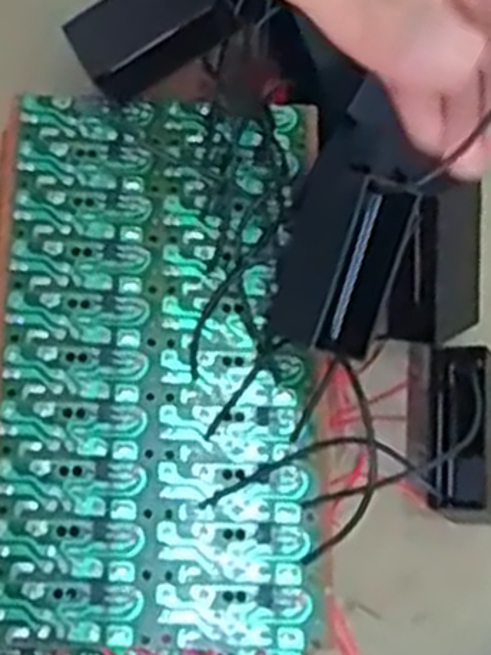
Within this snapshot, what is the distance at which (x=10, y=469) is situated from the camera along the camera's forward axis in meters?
0.29

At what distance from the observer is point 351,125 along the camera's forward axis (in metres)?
0.32

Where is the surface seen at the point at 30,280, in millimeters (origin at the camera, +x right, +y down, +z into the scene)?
(-63, -14, 304)

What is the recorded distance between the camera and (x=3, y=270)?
30.5cm

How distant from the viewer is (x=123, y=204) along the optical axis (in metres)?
0.31

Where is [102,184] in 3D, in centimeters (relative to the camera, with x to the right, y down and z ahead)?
(-4.4, -4.4, 31.4)

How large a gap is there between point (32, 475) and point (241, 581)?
0.06m

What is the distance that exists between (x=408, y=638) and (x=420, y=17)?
0.19 meters

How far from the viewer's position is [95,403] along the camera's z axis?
0.980ft

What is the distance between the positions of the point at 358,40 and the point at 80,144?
0.377 feet

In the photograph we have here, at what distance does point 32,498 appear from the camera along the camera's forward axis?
0.29m

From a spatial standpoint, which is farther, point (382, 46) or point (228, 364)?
point (228, 364)

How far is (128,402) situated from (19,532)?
4.6 centimetres

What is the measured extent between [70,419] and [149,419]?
0.073ft

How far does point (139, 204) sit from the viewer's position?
315 millimetres

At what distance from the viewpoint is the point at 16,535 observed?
0.29m

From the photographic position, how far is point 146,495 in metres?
0.29

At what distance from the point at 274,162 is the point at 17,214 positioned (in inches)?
3.14

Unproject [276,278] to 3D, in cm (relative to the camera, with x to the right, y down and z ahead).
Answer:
(0.9, -1.5, 31.3)
